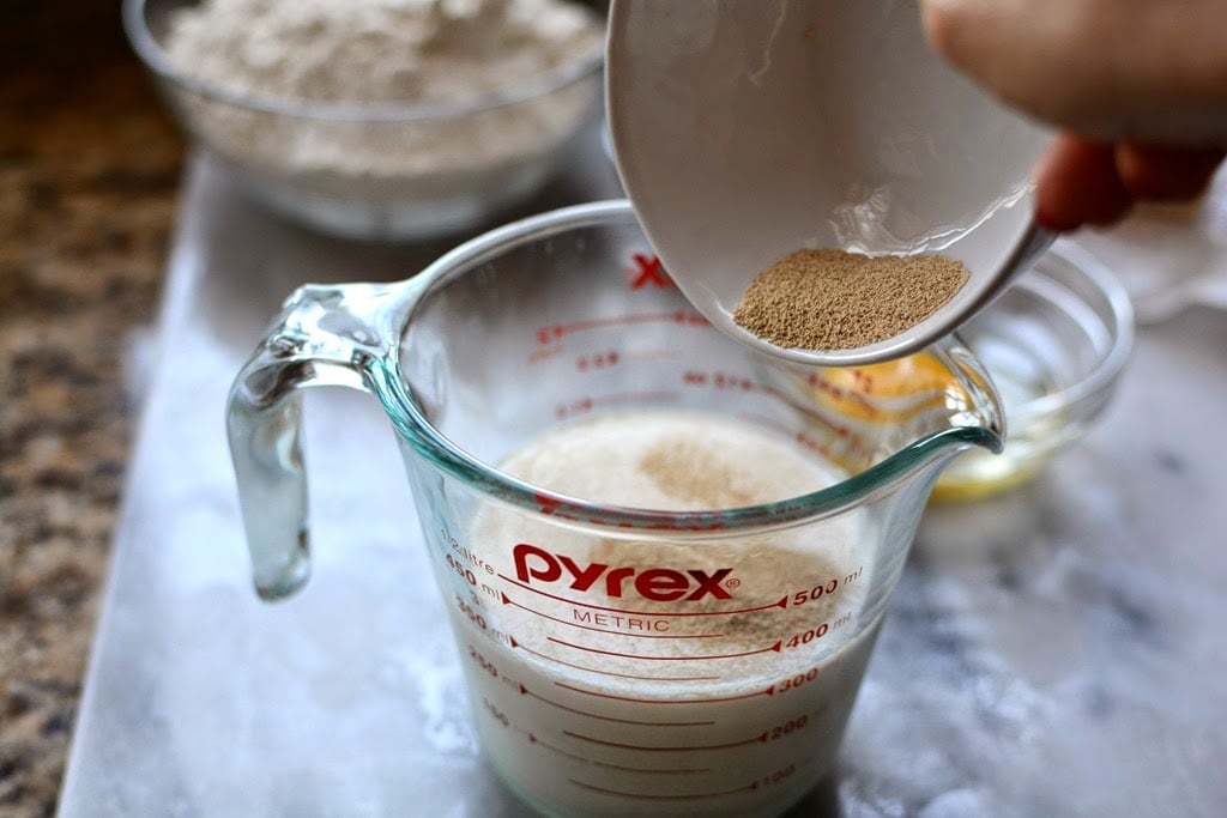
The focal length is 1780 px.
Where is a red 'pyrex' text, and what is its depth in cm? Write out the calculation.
Position in the image: (620, 576)
Edge pixels: (517, 564), (730, 594)
Apparent size = √((730 − 517)² + (594 − 564)²) = 215 px
Actual size ≈ 3.9 cm
Distance = focal length × actual size / apparent size = 1780 × 3.9 / 215 = 32.3 cm
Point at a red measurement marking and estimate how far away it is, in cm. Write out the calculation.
Position in the image: (638, 612)
Edge pixels: (499, 575), (785, 607)
Apparent size = √((785 − 499)² + (607 − 575)²) = 288 px
Actual size ≈ 5.4 cm
Distance = focal length × actual size / apparent size = 1780 × 5.4 / 288 = 33.4 cm
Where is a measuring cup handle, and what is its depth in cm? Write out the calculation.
Position in the image: (274, 414)
Edge pixels: (255, 589), (339, 285)
Apparent size = √((339 − 255)² + (589 − 285)²) = 315 px
Actual size ≈ 6.3 cm
Distance = focal length × actual size / apparent size = 1780 × 6.3 / 315 = 35.6 cm
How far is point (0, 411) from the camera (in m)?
0.526
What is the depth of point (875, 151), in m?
0.344
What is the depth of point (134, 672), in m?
0.421
